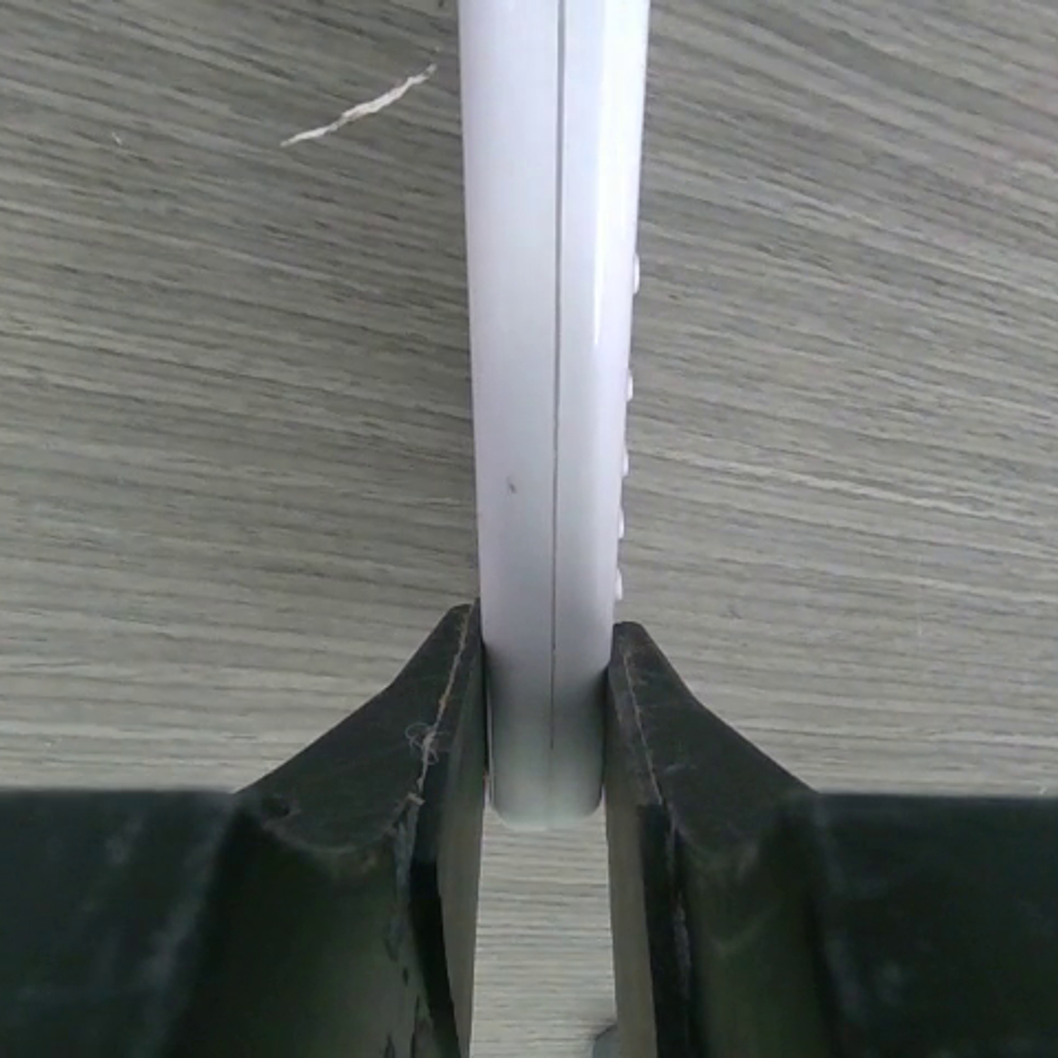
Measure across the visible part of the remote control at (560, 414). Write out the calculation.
Actual size ≈ 1.7 cm
Opposite edges: (472, 414), (624, 414)
Size in pixels = 624 − 472 = 152 px
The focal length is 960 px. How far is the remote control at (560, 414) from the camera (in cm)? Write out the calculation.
Distance = focal length × actual size / size in pixels = 960 × 1.7 / 152 = 10.7 cm
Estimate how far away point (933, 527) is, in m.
0.200
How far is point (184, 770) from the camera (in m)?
0.174
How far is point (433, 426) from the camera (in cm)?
16.6
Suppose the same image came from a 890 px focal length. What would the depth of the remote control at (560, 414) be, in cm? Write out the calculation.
Distance = focal length × actual size / size in pixels = 890 × 1.7 / 152 = 10.0 cm
